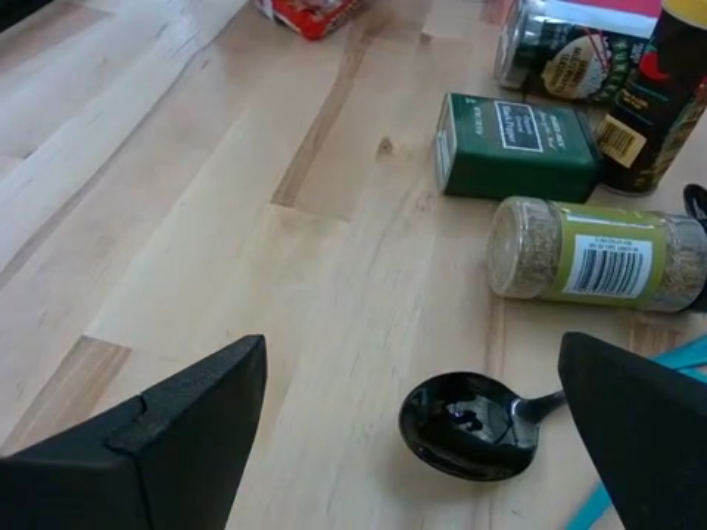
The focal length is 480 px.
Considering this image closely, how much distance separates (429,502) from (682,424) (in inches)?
4.55

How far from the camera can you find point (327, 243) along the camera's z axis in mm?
236

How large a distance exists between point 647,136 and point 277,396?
23.0 centimetres

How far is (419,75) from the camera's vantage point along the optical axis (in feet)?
1.12

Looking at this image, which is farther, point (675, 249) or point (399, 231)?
point (399, 231)

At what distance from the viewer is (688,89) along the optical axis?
225mm

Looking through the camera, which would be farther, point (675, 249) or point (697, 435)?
point (675, 249)

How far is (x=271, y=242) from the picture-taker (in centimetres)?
23.4

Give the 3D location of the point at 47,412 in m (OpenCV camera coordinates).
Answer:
(-0.111, 0.054, 0.175)

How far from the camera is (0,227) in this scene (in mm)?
227

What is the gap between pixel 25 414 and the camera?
0.17 meters

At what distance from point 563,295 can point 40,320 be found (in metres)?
0.22

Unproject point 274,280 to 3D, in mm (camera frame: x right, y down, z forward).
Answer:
(-36, 7, 219)

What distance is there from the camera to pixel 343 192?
26.0 centimetres

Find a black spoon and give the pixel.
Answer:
[463, 427]

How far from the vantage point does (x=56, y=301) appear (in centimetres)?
20.5

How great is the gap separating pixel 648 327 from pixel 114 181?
10.82 inches

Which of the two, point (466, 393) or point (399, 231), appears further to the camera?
point (399, 231)
